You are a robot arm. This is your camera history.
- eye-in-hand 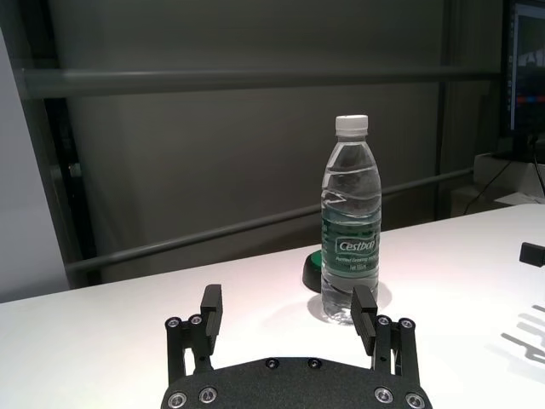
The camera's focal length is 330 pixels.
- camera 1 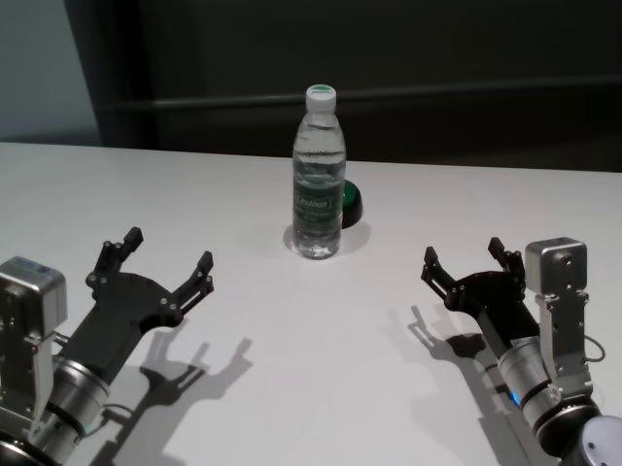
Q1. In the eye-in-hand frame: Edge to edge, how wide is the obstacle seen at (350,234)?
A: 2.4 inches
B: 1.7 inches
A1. A: 2.4 inches

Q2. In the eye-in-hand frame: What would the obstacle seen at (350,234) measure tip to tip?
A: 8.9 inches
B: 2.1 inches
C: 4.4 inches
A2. A: 8.9 inches

